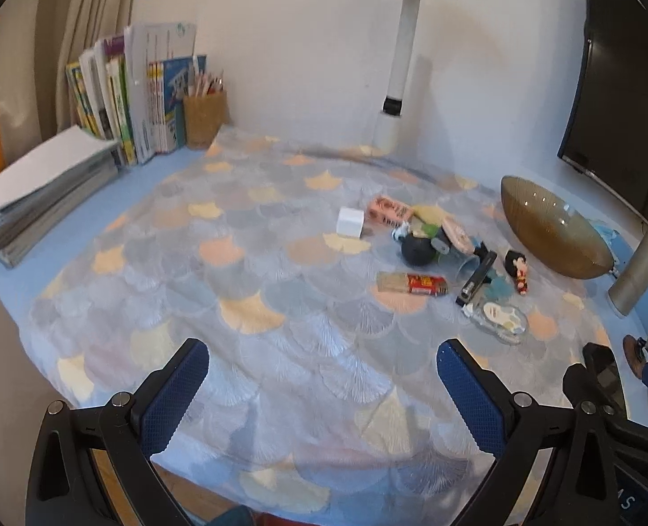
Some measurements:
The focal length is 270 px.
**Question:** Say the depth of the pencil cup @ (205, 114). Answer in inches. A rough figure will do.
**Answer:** 18in

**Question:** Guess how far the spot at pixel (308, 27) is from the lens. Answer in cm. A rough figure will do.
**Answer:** 39cm

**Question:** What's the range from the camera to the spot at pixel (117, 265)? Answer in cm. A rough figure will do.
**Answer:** 24cm

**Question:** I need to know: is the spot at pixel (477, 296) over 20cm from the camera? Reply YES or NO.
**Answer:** YES

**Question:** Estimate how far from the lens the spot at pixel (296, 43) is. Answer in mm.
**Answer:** 420mm

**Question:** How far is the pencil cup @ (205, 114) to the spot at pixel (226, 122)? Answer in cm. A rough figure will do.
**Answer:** 6cm

